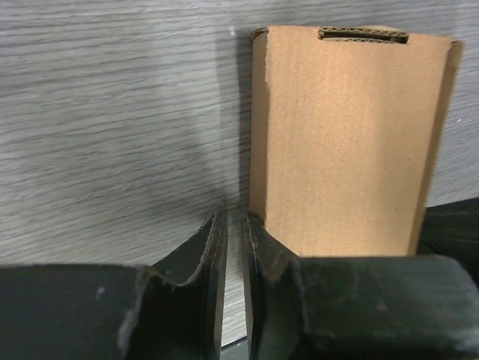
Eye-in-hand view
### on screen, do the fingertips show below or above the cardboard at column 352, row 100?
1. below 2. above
1

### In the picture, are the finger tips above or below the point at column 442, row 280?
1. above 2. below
1

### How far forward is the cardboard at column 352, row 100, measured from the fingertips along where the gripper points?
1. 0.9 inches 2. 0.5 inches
1

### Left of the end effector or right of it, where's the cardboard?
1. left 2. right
2

